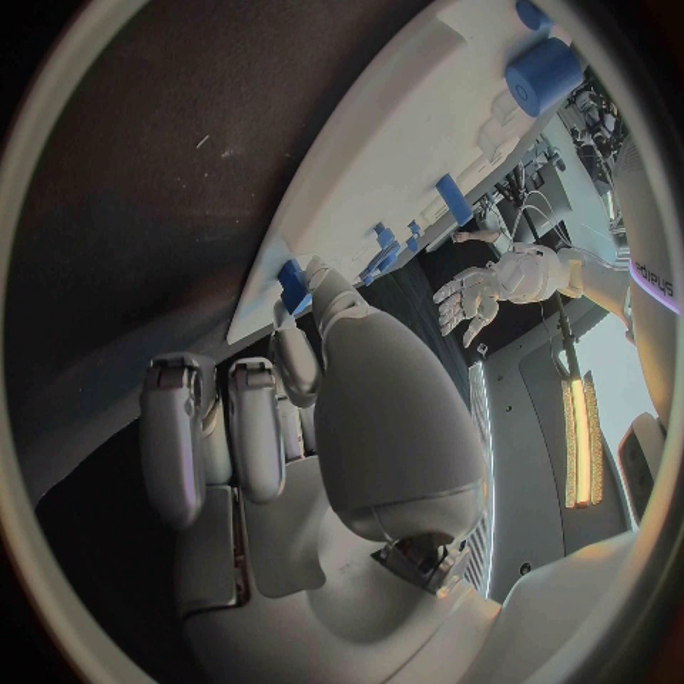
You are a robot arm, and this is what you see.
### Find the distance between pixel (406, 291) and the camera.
166.7 centimeters.

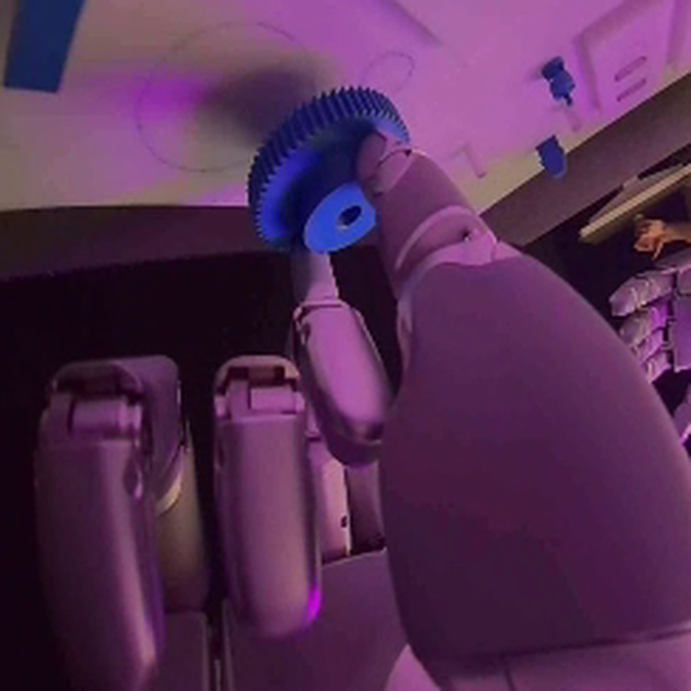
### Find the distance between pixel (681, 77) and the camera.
20.7 centimeters.

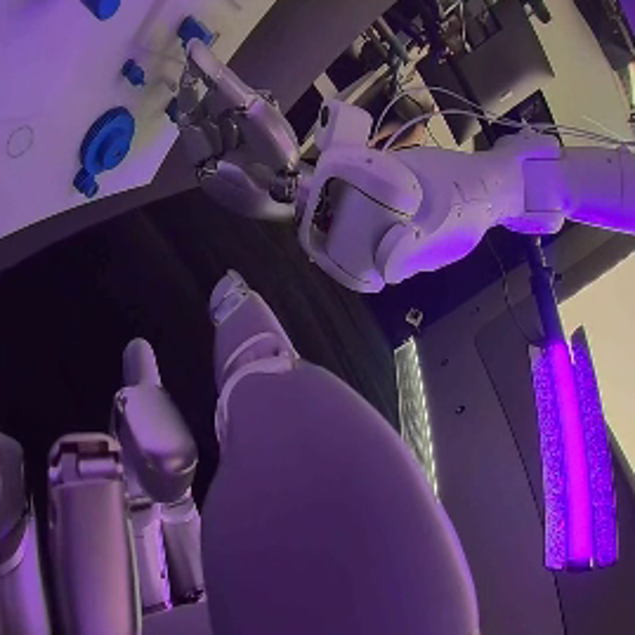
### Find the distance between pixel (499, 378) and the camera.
194.5 centimeters.

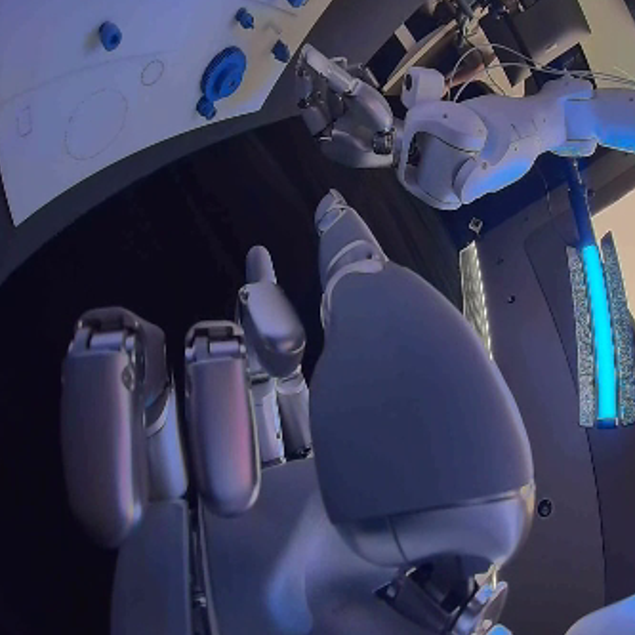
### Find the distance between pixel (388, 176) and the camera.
178.4 centimeters.

